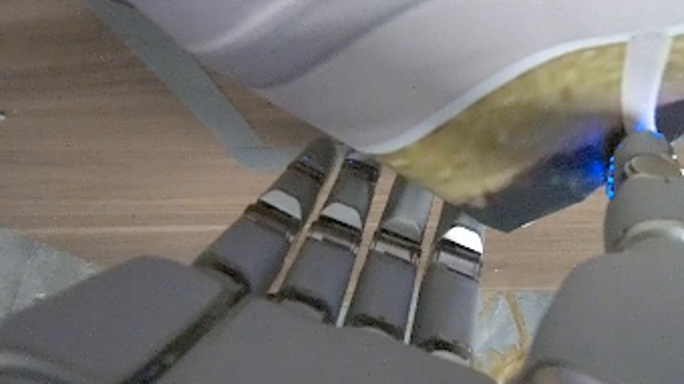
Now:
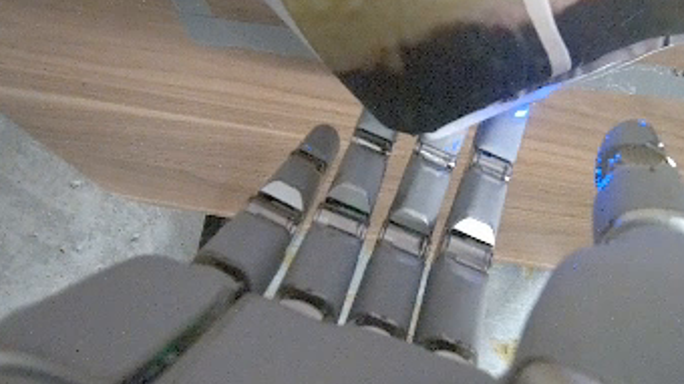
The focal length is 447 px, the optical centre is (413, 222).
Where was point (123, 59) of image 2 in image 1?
[173, 192]
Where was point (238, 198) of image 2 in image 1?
hidden
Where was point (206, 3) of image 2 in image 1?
[258, 138]
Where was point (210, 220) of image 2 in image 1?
hidden
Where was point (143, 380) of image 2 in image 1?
on the gripper
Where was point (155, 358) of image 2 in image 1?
on the gripper
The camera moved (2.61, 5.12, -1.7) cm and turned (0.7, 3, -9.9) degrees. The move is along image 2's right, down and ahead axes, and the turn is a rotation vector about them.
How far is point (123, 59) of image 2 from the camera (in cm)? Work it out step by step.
Same point in image 1: (173, 192)
Lens distortion: small, but non-square pixels can throw off triangulation
Depth ≈ 25.9 cm
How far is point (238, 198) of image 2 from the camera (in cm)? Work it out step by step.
Same point in image 1: hidden, so can't triangulate
Depth ≈ 40.9 cm
